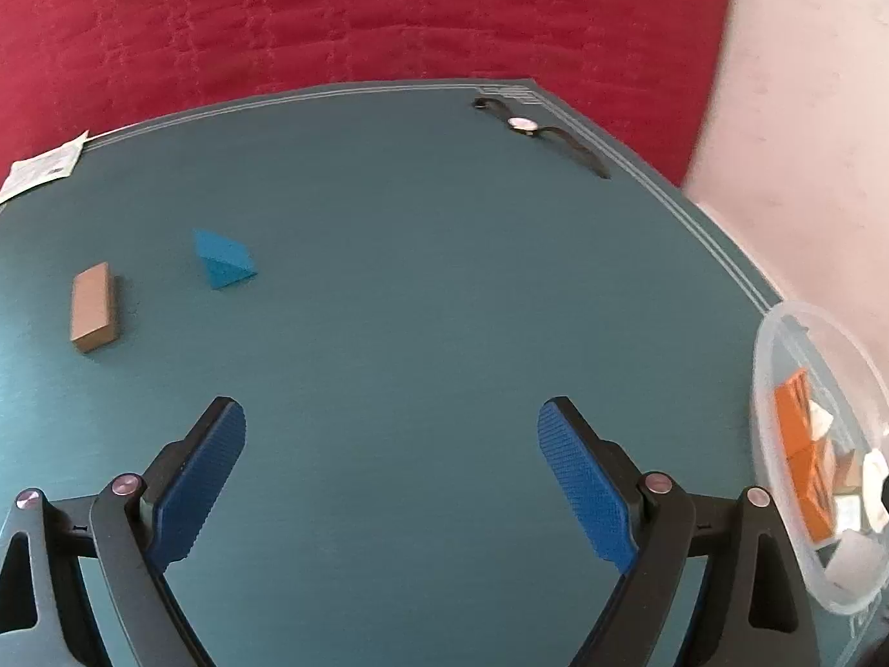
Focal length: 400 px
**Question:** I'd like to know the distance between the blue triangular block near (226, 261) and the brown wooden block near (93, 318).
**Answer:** 88 mm

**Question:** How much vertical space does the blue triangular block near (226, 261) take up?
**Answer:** 25 mm

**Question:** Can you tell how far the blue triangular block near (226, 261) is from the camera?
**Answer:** 208 mm

